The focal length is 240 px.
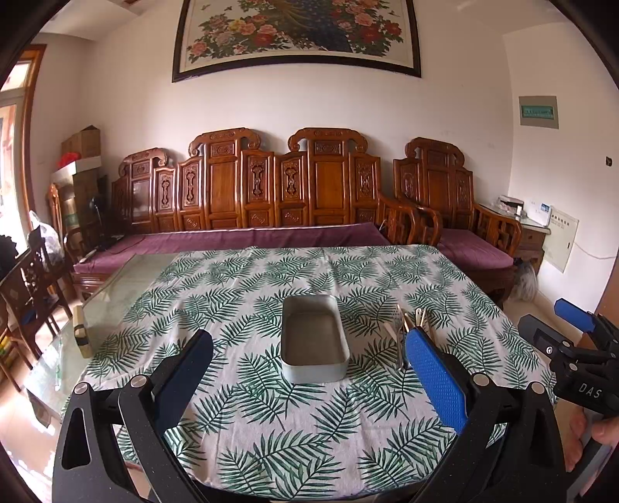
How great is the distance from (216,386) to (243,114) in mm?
1572

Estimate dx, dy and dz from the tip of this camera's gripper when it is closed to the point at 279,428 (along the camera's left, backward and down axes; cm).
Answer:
(4.6, -17.6, 22.4)

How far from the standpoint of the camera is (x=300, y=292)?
650 mm

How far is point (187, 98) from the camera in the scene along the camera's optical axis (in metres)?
1.23

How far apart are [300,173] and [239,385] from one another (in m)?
1.34

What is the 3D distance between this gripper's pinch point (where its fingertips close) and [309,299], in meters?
0.42

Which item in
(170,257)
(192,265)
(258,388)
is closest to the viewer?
(258,388)

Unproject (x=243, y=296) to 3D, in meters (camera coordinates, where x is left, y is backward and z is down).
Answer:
(0.182, -0.633, 0.090)

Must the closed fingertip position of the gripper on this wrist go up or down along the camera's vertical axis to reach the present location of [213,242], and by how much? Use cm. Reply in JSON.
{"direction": "up", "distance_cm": 15.1}

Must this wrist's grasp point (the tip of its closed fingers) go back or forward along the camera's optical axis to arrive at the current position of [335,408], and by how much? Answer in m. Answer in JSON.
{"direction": "forward", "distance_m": 0.209}

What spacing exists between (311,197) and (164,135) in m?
1.21

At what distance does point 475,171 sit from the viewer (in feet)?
4.85

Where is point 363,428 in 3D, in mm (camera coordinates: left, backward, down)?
(-85, -304, 260)

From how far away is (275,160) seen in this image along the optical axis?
4.678 ft

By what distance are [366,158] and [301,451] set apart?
5.111 feet

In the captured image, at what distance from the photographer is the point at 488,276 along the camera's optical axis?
105.5cm

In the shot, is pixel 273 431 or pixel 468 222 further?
pixel 468 222

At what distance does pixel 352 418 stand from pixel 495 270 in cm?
124.1

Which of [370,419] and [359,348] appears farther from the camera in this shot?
[359,348]

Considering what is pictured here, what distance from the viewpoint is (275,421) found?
1.044 ft

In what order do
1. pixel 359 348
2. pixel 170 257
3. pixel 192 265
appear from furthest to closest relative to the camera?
pixel 170 257 → pixel 192 265 → pixel 359 348

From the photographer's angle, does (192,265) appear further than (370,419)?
Yes

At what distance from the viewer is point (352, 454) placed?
26.3 centimetres

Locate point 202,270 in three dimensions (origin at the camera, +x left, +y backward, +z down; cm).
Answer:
(36.5, -76.1, 2.4)

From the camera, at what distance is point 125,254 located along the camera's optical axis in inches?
44.39

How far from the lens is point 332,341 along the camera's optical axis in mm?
483

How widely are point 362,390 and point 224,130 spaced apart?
1.61 m
